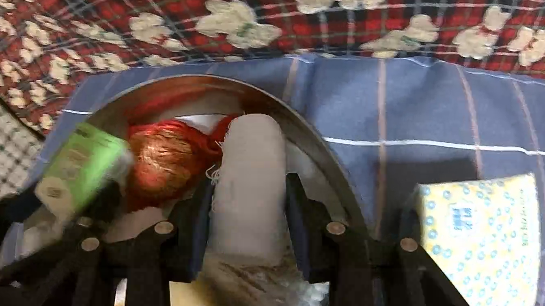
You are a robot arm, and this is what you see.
[INFO] the white roll grasp width: 3.1 centimeters
[INFO] distance from the metal bowl at pixel (317, 145) to the white roll at pixel (250, 182): 4.0 centimeters
[INFO] the metal bowl distance from viewpoint: 12.3 centimeters
